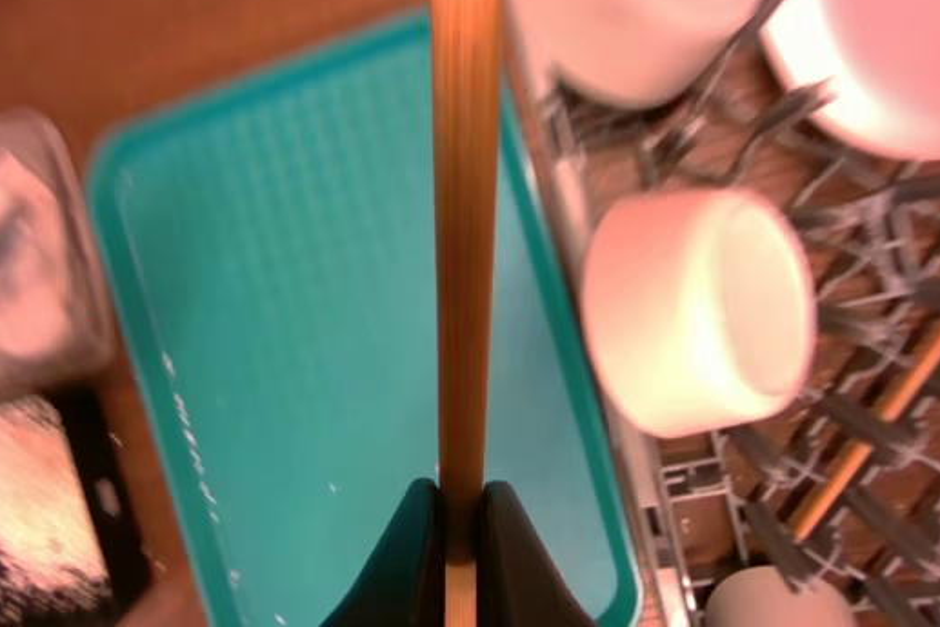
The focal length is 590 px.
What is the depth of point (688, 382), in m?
0.24
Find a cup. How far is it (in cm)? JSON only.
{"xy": [695, 280], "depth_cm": 23.7}
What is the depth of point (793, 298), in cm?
26.6
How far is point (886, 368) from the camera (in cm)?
32.1
